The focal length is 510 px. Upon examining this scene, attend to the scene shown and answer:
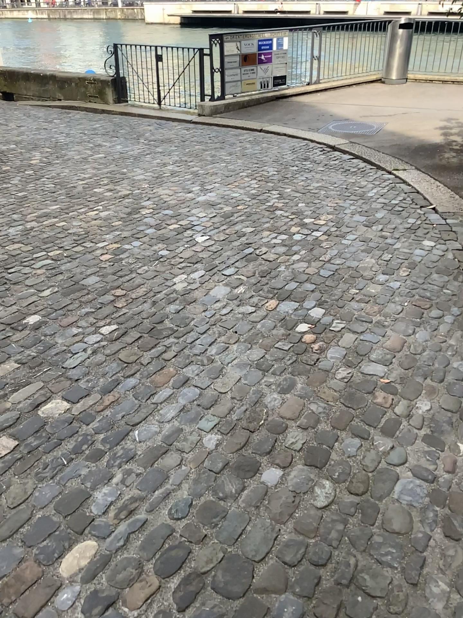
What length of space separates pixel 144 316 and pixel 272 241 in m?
1.35

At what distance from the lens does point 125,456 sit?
1925 mm

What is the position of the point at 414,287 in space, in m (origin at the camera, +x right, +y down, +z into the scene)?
(1.14, -0.09, 3.17)

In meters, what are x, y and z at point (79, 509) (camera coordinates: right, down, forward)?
(-0.50, 0.69, 1.71)

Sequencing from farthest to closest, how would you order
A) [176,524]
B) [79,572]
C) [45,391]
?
[45,391] → [176,524] → [79,572]

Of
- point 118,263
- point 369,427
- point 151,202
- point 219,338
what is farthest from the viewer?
point 151,202

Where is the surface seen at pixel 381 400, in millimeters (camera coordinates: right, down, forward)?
(653, 427, 2221)

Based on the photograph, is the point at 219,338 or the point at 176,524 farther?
the point at 219,338

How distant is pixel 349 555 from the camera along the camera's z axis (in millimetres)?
1582

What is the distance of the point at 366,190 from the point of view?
16.3 feet

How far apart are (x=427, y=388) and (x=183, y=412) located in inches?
42.7

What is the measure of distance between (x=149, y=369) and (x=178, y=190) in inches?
112

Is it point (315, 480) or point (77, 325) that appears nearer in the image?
point (315, 480)

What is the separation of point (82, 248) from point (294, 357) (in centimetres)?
196

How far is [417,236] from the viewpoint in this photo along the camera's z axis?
3941mm

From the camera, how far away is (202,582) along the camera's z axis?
59.2 inches

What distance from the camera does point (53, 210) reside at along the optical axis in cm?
450

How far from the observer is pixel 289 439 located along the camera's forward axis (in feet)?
6.62

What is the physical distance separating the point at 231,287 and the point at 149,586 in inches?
75.9

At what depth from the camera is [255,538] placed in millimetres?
1628

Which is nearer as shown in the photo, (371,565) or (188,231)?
(371,565)

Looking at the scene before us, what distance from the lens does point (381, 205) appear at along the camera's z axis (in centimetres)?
459

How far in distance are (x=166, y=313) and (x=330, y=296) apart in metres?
0.98
